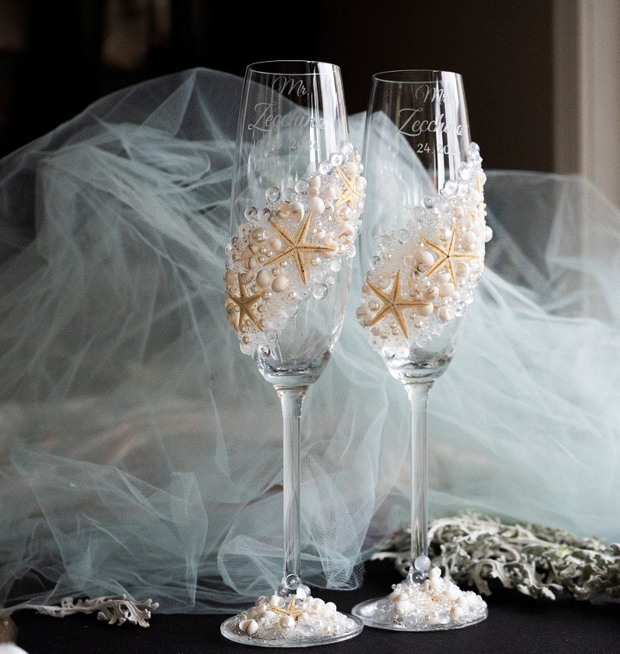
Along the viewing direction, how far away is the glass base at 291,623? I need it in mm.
660 mm

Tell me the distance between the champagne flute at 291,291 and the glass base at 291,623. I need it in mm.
149 mm

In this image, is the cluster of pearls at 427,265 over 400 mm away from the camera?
yes

